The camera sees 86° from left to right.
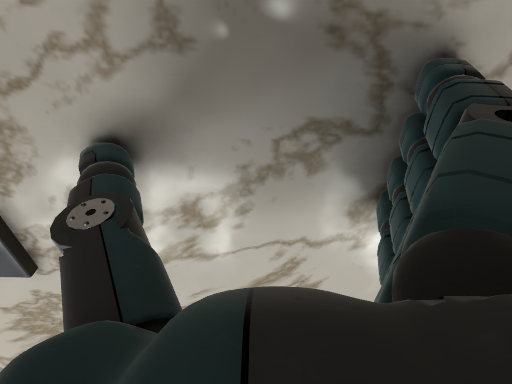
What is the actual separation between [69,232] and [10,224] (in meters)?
0.168

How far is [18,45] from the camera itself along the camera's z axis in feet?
0.456

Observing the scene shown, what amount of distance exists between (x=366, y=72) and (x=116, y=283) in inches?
5.97

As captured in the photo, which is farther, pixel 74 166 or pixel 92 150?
pixel 74 166

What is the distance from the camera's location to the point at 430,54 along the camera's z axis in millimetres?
143

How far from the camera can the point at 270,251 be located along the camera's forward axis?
0.242 m

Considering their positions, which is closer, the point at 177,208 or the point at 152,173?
the point at 152,173

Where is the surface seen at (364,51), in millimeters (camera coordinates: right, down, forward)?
(56, -72, 142)

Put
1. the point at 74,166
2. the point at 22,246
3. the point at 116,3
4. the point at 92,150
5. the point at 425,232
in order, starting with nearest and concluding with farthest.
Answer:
the point at 425,232, the point at 116,3, the point at 92,150, the point at 74,166, the point at 22,246

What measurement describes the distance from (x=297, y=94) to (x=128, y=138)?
106mm

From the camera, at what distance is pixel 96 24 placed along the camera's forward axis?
0.133 metres

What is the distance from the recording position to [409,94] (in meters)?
0.156

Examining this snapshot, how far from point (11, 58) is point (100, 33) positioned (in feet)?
0.168

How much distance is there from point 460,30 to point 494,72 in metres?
0.034

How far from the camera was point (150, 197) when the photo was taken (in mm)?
203

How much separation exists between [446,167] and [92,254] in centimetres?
10.9

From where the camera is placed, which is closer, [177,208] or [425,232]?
[425,232]

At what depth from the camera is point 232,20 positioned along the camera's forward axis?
0.436 feet

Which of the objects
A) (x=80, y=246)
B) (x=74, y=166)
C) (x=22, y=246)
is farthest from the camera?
(x=22, y=246)

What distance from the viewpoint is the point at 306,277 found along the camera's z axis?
0.267m

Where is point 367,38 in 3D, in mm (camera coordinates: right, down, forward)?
(56, -77, 138)

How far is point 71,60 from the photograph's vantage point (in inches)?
5.65

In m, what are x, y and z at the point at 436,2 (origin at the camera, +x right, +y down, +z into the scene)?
(0.084, -0.088, 0.129)
